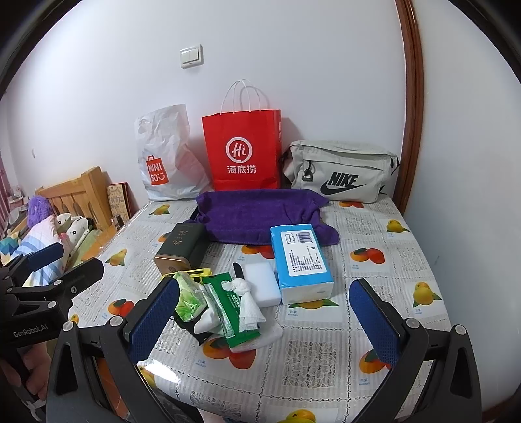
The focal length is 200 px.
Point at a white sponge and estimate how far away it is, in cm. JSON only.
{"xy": [261, 281], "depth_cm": 33.3}
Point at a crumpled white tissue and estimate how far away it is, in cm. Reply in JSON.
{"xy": [244, 294], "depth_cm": 30.2}
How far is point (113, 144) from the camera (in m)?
0.735
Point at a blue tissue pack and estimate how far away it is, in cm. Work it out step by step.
Pixel: (299, 257)
Opposite edges: (276, 267), (325, 259)
Apparent span = √((325 − 276)² + (267 − 259)²) = 50 px
Real span ≈ 8.7 cm
Depth = focal length × real span / apparent span = 200 × 8.7 / 50 = 34.8 cm
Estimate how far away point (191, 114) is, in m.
0.647
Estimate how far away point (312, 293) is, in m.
0.313
